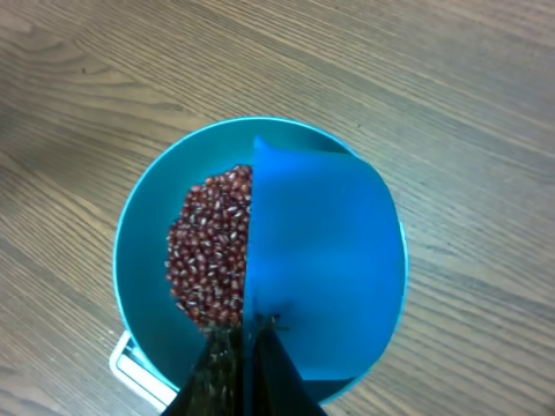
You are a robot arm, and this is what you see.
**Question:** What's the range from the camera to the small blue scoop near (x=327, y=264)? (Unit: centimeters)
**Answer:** 10.2

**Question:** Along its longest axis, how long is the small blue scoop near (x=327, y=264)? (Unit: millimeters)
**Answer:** 68

